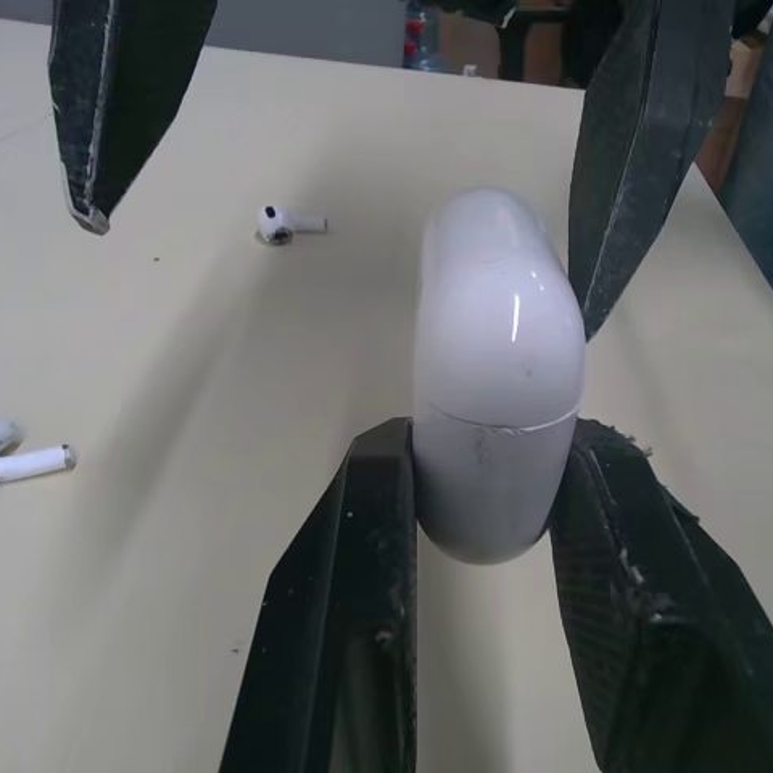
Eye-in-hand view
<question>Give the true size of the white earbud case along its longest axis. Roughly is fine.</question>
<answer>Best guess, 5 cm.</answer>
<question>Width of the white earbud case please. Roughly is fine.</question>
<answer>I'd put it at 2 cm.</answer>
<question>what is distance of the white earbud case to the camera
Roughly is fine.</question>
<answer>7 cm from the camera.</answer>
